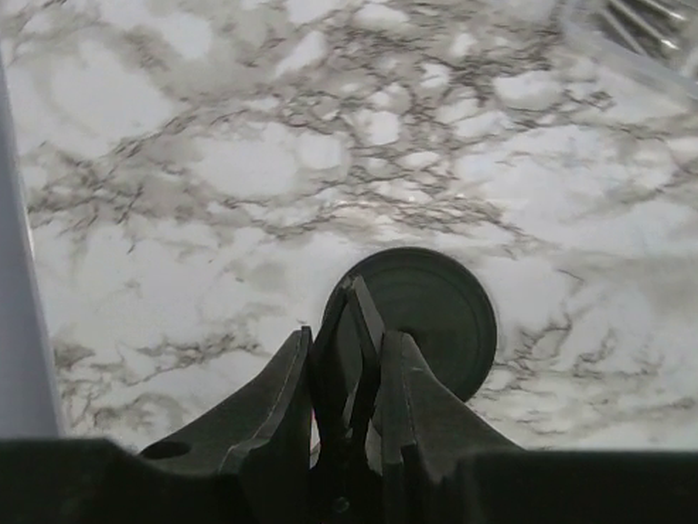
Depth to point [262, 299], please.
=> 39.0 centimeters
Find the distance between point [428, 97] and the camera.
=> 34.3 centimeters
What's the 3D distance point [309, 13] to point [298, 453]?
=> 33.1 centimeters
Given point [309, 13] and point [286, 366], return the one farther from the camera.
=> point [309, 13]
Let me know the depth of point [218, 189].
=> 39.3 centimeters
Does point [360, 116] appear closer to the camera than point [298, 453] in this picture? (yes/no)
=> no
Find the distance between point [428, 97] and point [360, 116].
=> 4.5 centimeters
